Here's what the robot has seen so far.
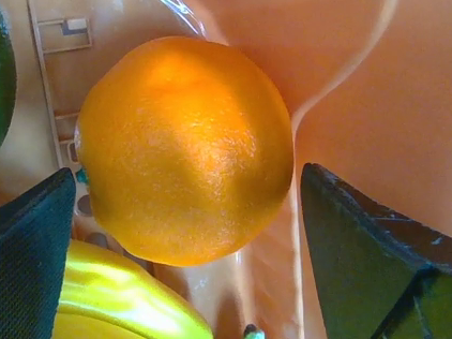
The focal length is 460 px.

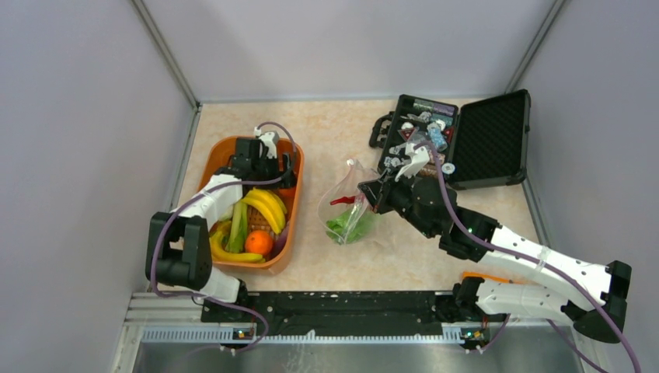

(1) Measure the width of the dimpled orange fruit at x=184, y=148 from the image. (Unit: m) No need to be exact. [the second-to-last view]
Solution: 0.06 m.
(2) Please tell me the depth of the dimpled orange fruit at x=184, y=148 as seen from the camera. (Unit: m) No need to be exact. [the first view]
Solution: 0.13 m.
